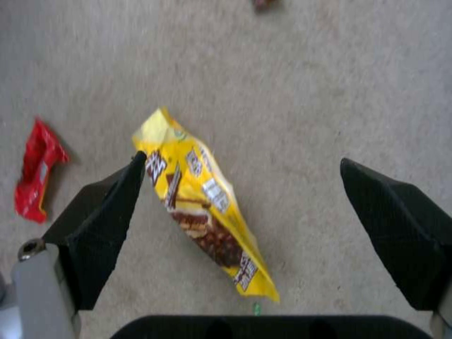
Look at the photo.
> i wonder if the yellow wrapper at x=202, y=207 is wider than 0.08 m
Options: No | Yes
No
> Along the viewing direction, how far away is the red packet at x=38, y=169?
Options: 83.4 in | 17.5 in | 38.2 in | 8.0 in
8.0 in
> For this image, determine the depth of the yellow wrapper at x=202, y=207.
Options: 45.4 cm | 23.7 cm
23.7 cm
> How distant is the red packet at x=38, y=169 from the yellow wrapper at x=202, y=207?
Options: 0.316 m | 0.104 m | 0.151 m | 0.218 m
0.151 m
